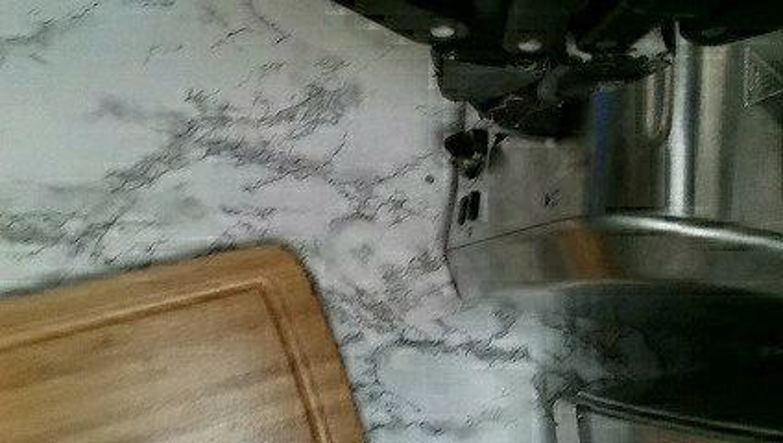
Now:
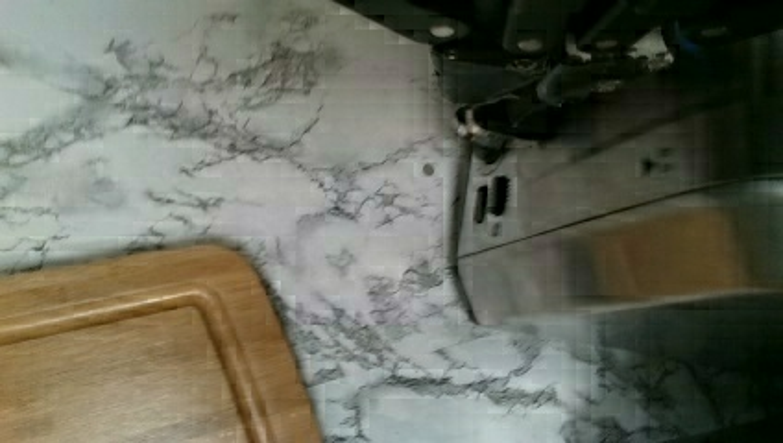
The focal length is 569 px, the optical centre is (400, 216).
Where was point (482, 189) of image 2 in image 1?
[464, 199]
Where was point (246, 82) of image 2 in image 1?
[290, 117]
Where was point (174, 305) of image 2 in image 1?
[244, 289]
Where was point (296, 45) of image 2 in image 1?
[327, 85]
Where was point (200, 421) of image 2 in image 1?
[263, 371]
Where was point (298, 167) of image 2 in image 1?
[329, 181]
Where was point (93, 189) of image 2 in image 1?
[183, 205]
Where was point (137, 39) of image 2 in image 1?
[208, 89]
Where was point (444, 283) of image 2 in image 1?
[441, 268]
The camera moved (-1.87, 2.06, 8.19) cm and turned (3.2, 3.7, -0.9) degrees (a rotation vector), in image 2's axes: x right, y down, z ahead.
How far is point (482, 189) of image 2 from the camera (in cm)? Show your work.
Same point in image 1: (464, 199)
Lens distortion: small
Without the rotation = (464, 199) rotated by (-3.2, -3.7, 0.9) degrees = (427, 232)
Disparity in x = 427 − 482 = -55 px
Pixels from centre = 427 − 400 = 27 px
Depth = (focal length × move right − pixels from centre × move ahead) / disparity = (569 × (-1.87) − 27 × 8.19) / (-55) = (-1064.03 − 221.13) / (-55) = -1285.16 / (-55) = 23.4 cm
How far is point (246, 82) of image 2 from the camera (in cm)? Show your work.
Same point in image 1: (290, 117)
Lens distortion: small
Without the rotation = (290, 117) rotated by (-3.2, -3.7, 0.9) degrees = (254, 146)
Disparity in y = 146 − 82 = 64 px
Pixels from centre = 146 − 216 = -70 px
Depth = (focal length × move down − pixels from centre × move ahead) / disparity = (569 × 2.06 − (-70) × 8.19) / 64 = (1172.14 − (-573.3)) / 64 = 1745.44 / 64 = 27.3 cm
